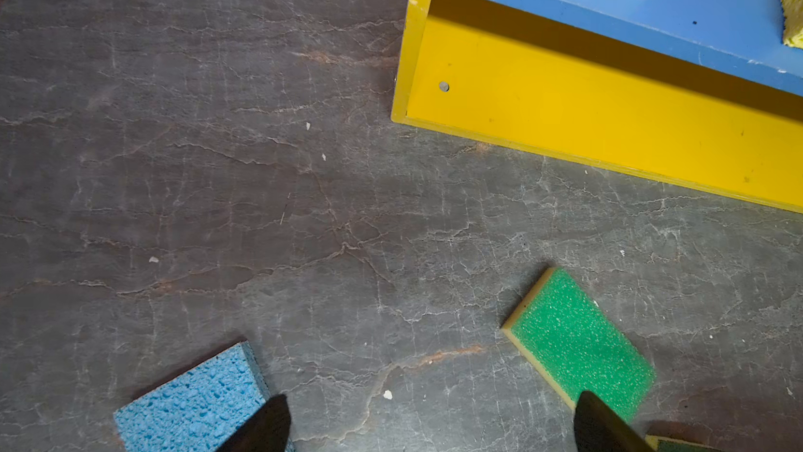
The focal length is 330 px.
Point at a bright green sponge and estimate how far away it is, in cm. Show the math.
Position in the image: (559, 329)
Edges: (527, 294), (635, 413)
Apparent size = √((635 - 527)² + (413 - 294)²) = 161 px
True size ≈ 12.1 cm
Distance from the camera = focal length · true size / apparent size = 330 · 12.1 / 161 = 24.8 cm
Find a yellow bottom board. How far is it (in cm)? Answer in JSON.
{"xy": [552, 90], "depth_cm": 32.1}
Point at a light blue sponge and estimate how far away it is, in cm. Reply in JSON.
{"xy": [179, 422], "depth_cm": 20.1}
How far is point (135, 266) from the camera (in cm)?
22.6
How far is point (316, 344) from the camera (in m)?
0.239
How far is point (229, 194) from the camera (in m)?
0.250
